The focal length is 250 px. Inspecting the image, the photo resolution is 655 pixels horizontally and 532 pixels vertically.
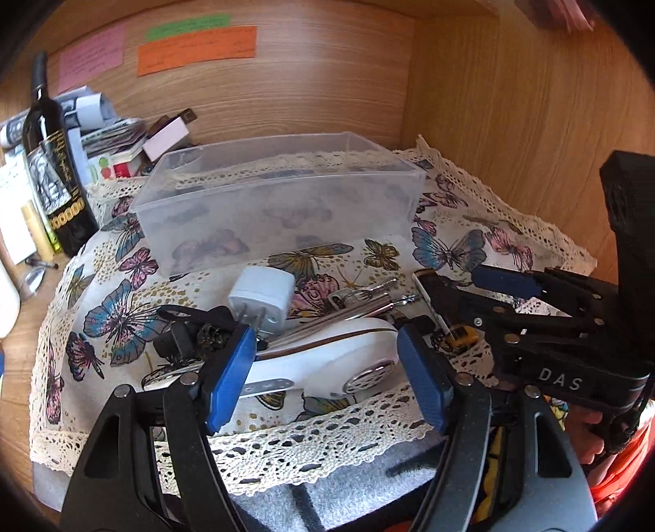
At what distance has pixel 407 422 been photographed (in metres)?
0.117

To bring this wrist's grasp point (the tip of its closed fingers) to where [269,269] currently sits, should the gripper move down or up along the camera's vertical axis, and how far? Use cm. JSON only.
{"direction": "up", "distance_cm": 3.1}

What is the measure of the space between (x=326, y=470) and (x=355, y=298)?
0.126m

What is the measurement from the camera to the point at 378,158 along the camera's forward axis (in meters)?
0.274

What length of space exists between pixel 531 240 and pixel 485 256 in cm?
14.2

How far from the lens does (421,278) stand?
0.668ft

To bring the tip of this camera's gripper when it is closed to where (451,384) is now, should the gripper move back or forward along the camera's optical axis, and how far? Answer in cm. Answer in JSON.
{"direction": "back", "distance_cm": 6.1}

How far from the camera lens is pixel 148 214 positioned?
0.482ft

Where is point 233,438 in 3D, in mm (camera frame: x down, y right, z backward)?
(93, -50, -104)

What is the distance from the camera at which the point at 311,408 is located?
124mm

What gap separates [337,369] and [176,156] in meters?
0.302

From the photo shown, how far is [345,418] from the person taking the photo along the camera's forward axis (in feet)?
0.392

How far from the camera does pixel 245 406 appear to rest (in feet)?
0.394

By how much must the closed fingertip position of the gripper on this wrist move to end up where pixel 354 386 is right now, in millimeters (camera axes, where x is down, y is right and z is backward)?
(31, 15, 6)

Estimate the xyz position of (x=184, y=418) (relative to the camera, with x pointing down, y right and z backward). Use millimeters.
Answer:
(44, -41, -53)

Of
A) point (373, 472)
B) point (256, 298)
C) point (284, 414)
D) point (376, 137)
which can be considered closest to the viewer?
point (373, 472)

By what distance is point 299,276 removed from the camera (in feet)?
0.669

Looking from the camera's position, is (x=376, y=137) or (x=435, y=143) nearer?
(x=435, y=143)

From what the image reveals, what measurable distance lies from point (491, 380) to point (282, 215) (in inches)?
7.85

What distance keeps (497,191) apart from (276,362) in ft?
1.276

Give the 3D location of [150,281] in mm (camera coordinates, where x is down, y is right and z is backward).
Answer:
(15, -159, -184)

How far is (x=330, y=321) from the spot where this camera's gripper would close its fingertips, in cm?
2.7

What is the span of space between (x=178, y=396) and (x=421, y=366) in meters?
0.085

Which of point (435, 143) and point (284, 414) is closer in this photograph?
point (284, 414)

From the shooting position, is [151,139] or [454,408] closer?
[454,408]

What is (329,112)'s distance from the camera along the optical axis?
1.380ft

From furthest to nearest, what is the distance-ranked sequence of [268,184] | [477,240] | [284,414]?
[477,240]
[268,184]
[284,414]
